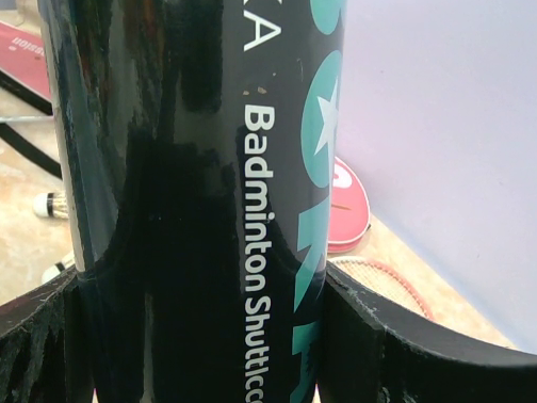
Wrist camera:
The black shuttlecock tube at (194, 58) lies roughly 9.0 centimetres from the fingertips.
